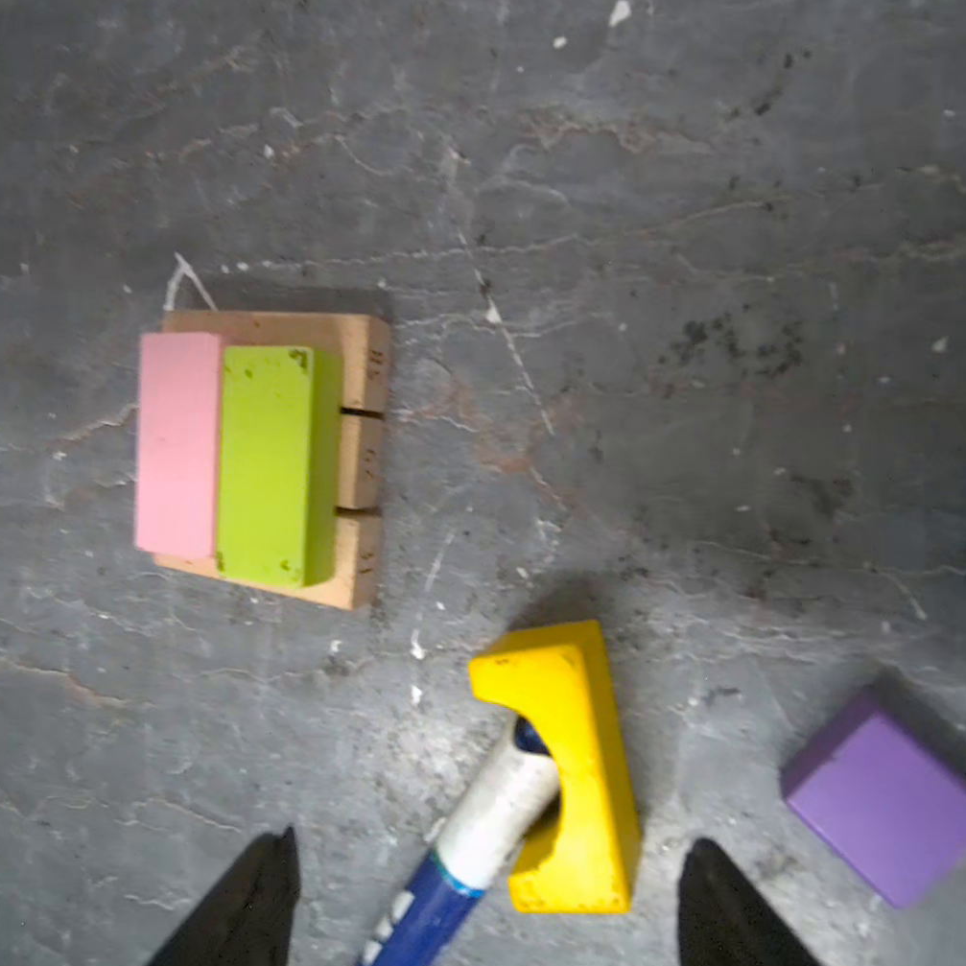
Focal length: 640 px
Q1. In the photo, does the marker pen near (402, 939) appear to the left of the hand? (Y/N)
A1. Y

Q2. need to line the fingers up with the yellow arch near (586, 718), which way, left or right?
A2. right

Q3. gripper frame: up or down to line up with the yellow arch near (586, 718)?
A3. down

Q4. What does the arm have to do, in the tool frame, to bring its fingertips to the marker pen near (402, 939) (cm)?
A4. 2 centimeters left; 9 centimeters down; 4 centimeters forward

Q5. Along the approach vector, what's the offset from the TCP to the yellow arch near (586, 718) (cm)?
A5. approx. 5 centimeters

